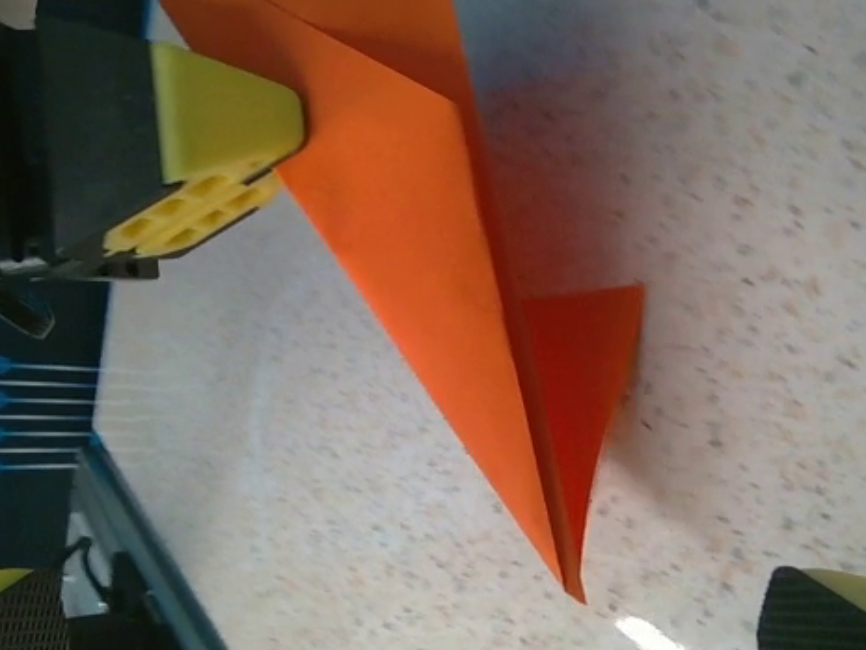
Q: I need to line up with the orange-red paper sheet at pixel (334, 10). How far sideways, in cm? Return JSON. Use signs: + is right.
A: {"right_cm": -2.0}
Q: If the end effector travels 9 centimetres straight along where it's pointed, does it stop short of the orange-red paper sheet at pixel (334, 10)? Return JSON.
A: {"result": true}
